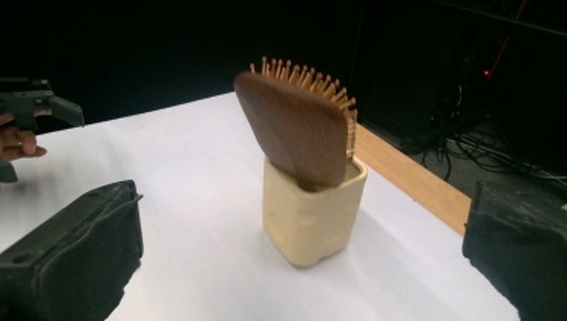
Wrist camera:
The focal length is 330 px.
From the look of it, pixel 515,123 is 1563 mm from the camera.
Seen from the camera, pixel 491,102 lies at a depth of 1822 mm.
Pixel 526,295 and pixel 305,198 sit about 219 mm from each other.
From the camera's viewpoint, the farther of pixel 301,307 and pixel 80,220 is pixel 301,307.
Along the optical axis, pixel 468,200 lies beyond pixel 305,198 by 199 mm.
